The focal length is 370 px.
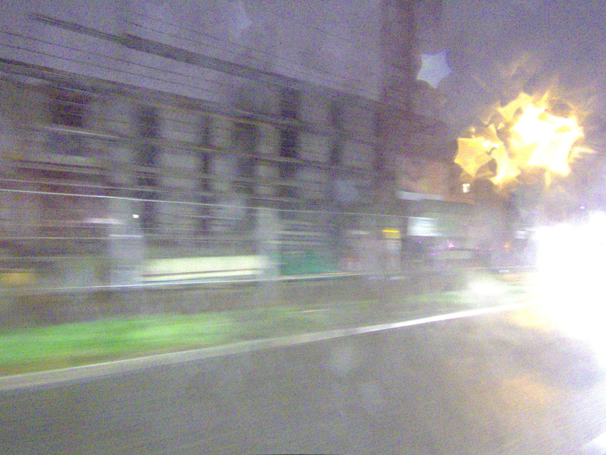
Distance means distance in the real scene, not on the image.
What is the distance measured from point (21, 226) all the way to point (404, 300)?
1570 cm

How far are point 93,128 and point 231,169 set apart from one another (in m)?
6.44

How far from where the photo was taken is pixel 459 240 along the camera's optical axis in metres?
17.3

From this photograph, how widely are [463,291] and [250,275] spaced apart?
5361 millimetres

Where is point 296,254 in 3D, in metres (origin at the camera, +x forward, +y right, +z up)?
(13.25, -0.23, -0.91)

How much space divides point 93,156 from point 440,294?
14.7 meters

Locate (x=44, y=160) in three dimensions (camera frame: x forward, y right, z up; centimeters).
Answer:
(1493, -1042, 259)

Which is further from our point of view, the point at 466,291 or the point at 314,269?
the point at 314,269

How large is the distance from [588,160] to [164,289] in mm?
61476

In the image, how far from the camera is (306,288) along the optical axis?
30.1ft

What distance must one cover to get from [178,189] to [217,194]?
3439 millimetres

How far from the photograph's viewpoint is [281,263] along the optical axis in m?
13.4

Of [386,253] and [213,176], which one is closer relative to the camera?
[386,253]

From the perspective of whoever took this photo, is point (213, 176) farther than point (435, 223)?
Yes

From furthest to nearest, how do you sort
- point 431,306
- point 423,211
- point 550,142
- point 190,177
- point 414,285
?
point 550,142
point 190,177
point 423,211
point 414,285
point 431,306

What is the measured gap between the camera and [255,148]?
1863 cm

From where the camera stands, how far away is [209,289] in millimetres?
8443

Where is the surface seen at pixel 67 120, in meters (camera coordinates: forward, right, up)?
(14.34, -9.11, 3.98)

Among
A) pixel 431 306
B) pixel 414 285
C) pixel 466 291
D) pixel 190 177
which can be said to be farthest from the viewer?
pixel 190 177

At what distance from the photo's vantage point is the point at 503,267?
15.9 meters

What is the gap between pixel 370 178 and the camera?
79.5ft

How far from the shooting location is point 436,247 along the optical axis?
13.4 m

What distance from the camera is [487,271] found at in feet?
47.7
